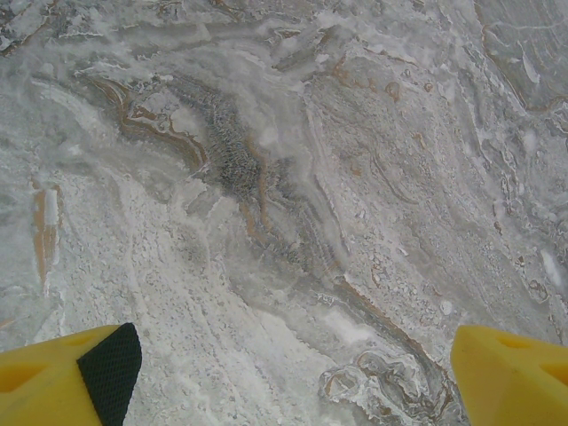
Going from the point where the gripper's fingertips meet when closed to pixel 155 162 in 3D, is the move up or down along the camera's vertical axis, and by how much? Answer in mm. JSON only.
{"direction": "up", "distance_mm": 65}

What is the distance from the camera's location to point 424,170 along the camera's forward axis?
0.266 meters

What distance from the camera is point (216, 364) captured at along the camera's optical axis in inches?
7.96

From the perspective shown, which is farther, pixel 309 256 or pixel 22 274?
pixel 309 256

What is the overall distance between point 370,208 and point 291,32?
0.452 ft

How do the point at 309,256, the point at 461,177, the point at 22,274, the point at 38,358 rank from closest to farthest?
the point at 38,358
the point at 22,274
the point at 309,256
the point at 461,177

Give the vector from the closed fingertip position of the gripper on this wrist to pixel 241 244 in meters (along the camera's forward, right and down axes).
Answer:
(0.123, -0.030, -0.016)

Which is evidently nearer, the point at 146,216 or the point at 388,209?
the point at 146,216

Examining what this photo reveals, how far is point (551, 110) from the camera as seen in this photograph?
319 mm

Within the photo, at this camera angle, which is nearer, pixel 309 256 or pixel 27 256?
pixel 27 256

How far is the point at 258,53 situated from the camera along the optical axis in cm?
23.8

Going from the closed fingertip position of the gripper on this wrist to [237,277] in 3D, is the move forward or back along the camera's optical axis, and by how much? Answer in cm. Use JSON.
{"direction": "forward", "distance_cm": 12.0}

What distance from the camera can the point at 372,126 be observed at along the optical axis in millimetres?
257

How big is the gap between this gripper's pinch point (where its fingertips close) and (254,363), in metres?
0.130

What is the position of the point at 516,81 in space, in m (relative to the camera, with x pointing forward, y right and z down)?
(0.310, 0.205, -0.119)

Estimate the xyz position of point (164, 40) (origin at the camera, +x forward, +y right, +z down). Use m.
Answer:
(0.220, -0.079, -0.110)

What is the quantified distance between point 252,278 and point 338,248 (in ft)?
0.202

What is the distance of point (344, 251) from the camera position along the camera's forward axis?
0.777ft

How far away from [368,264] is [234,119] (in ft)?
0.435

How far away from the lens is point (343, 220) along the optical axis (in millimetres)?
239

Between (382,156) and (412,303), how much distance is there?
108mm

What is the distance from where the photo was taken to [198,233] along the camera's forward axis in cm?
20.9

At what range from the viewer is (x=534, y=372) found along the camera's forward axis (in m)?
0.064

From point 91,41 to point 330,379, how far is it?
0.836ft

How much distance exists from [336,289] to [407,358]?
2.81 inches

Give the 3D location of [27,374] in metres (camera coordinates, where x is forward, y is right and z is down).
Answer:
(0.070, -0.053, 0.033)

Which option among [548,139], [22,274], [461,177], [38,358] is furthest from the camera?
[548,139]
